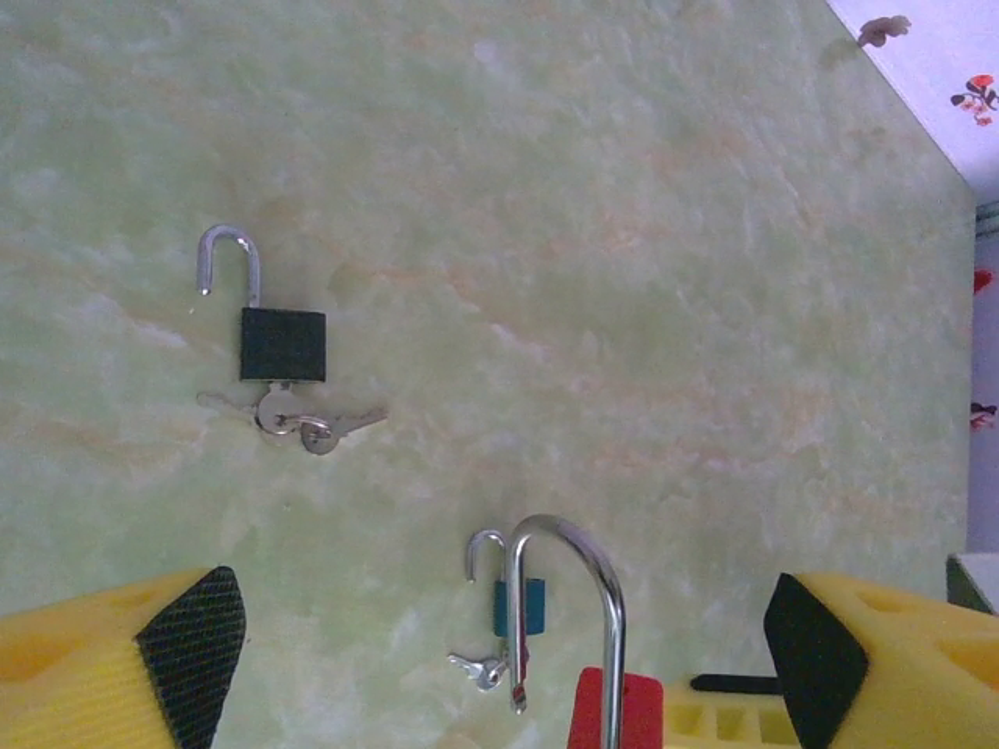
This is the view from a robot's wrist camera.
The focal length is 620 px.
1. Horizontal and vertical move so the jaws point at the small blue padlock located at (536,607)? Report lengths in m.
It needs 0.014 meters to the right and 0.165 meters down.
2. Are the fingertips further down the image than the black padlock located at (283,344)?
Yes.
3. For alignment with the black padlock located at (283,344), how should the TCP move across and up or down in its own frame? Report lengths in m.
In the gripper's frame, pointing the fingers straight at the black padlock located at (283,344) calls for a shift of 0.087 meters to the left and 0.033 meters down.
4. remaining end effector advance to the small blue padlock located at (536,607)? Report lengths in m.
Around 0.130 meters to go.
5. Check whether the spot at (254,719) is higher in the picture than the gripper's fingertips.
No.
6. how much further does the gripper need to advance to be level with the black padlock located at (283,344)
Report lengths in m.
Approximately 0.142 meters.
